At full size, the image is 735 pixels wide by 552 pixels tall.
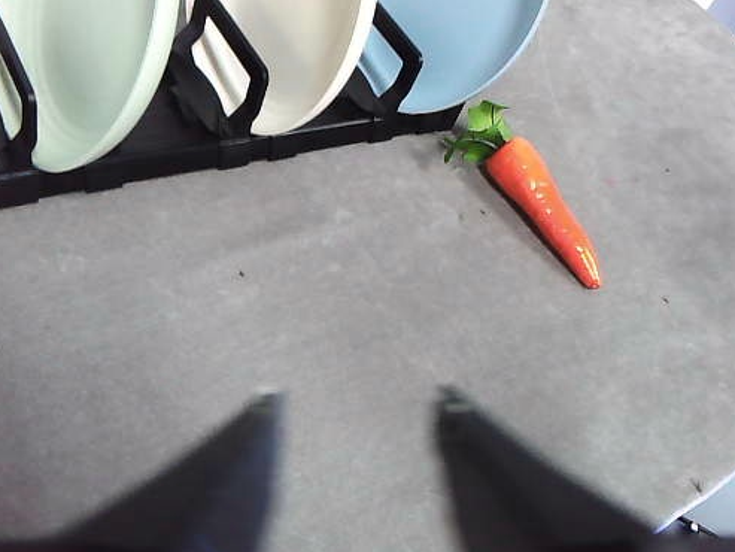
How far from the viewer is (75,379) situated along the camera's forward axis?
36.1cm

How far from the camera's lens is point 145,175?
457 millimetres

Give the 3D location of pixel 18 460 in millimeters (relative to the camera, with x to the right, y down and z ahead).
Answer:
(-169, 89, 329)

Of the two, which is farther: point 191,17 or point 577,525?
point 191,17

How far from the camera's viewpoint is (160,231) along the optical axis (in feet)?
1.436

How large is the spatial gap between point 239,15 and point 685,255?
16.87 inches

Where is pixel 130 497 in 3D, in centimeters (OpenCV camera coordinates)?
(-3.1, 2.9, 8.9)

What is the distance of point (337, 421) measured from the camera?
396mm

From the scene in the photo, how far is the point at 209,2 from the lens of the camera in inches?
19.03

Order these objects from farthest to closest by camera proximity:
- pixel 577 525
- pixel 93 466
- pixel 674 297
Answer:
pixel 674 297
pixel 93 466
pixel 577 525

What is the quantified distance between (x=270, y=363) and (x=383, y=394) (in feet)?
0.238

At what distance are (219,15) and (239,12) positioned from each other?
34 millimetres

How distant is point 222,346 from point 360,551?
0.138m

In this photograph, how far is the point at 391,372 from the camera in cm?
42.9

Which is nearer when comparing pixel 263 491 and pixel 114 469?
pixel 263 491

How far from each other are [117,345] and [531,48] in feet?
1.842

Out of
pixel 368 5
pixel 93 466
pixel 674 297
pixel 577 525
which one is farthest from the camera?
pixel 674 297

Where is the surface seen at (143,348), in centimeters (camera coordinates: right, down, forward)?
(-12.7, 4.1, 38.5)

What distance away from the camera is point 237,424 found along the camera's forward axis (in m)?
0.111

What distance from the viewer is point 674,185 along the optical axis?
668mm

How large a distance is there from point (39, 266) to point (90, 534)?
35.7cm

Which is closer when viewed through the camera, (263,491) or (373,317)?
(263,491)

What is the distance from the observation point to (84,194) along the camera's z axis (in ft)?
1.432
